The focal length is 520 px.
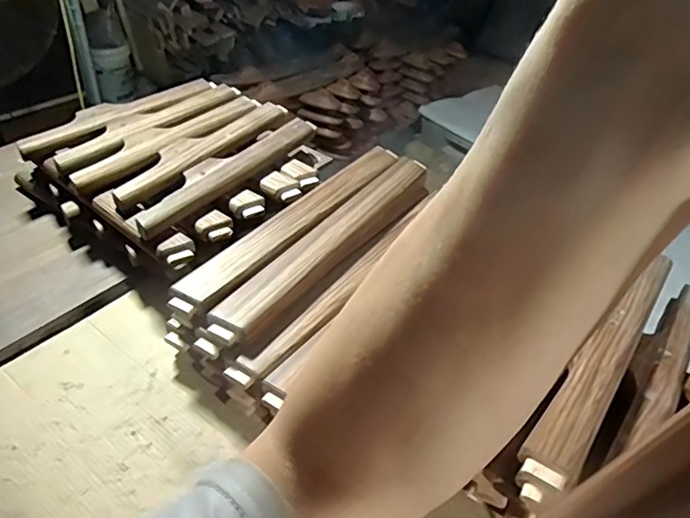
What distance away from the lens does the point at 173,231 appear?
1050 millimetres

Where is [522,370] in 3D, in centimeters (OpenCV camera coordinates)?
(5.9, 3.7, 17.2)

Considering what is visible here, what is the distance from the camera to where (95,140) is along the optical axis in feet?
4.137

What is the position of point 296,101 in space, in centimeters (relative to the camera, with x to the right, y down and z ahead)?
(-25.9, -83.9, 277.0)

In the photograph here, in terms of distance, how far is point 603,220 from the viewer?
137 millimetres

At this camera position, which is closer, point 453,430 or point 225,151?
point 453,430

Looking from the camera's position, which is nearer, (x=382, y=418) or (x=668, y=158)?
(x=668, y=158)

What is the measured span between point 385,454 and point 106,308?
40.53 inches

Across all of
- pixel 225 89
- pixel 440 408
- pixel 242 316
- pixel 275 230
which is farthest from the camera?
pixel 225 89

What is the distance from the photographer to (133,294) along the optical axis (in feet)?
3.684

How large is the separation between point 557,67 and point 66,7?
1654mm

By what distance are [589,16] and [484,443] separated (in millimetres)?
142

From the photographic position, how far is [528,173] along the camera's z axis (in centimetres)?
14.2

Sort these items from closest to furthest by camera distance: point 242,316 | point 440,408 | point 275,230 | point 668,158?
point 668,158 < point 440,408 < point 242,316 < point 275,230

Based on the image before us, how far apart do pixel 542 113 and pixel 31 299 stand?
3.912 feet

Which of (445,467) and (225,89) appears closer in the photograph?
(445,467)

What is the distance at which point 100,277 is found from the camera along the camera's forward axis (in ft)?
3.719

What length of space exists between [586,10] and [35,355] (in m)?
1.119

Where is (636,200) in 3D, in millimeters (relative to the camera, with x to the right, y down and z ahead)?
(74, -15, 132)

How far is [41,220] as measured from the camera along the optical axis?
127.7 centimetres

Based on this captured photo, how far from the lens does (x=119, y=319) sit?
1.077 meters

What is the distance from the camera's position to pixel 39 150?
49.07 inches

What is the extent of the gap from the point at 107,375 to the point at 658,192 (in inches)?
39.82
